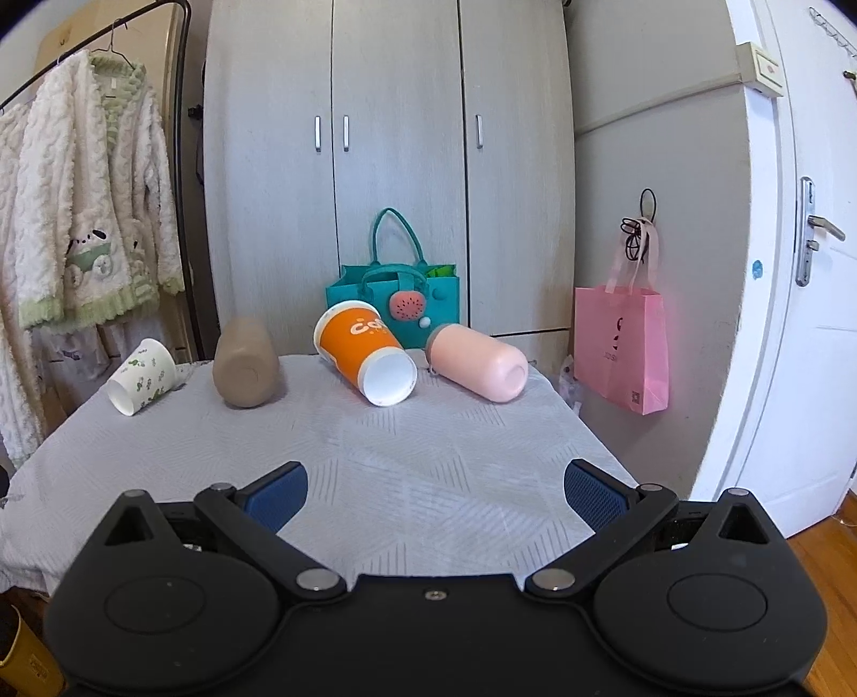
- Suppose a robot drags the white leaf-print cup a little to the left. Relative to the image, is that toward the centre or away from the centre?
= away from the centre
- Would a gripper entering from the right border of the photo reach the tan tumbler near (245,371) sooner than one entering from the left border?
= no
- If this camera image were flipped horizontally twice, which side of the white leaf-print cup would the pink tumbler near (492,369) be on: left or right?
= right
